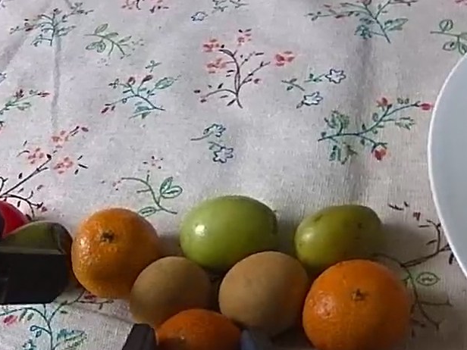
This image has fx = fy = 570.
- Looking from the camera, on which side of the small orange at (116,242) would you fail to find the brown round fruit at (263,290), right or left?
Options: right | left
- left
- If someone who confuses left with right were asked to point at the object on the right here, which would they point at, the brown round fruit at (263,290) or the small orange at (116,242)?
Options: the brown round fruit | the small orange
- the small orange
